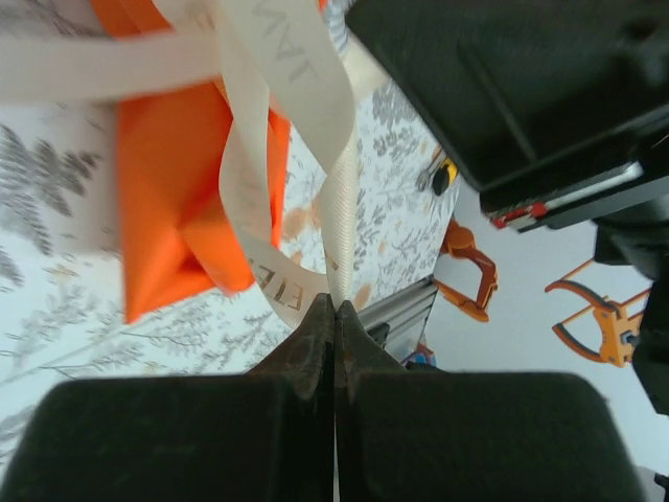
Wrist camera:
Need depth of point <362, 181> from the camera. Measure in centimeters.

40.8 centimeters

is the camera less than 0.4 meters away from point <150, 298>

yes

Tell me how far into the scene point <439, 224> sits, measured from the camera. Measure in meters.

0.659 meters

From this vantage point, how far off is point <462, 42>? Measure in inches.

4.8 inches

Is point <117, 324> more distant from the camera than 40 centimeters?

no

